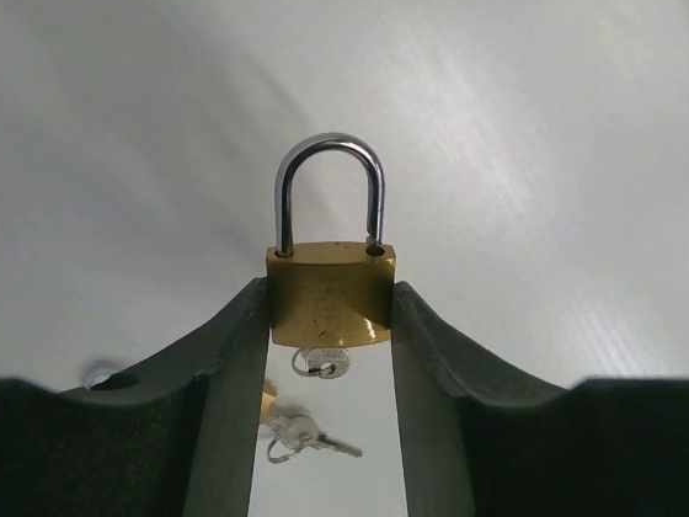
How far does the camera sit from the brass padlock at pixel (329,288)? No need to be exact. Approximately 14 centimetres.
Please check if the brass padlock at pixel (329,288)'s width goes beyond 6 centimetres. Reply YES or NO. NO.
